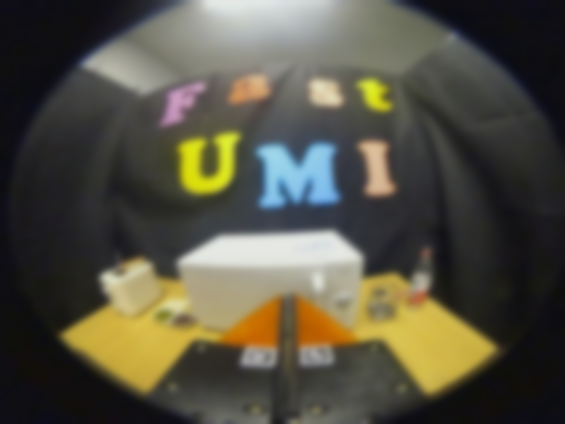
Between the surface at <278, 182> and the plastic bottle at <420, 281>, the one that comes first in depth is the plastic bottle at <420, 281>.
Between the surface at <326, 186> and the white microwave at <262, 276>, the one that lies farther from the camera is the surface at <326, 186>.
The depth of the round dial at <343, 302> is 345 millimetres.
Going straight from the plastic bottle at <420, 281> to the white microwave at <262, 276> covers 404 millimetres.
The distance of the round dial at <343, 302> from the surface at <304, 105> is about 915 millimetres.
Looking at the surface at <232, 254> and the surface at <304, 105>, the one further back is the surface at <304, 105>.
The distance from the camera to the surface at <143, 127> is 782 millimetres.
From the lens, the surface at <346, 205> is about 785 millimetres away.
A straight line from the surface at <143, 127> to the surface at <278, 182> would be 892 millimetres long.
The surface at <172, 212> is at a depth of 796 millimetres.
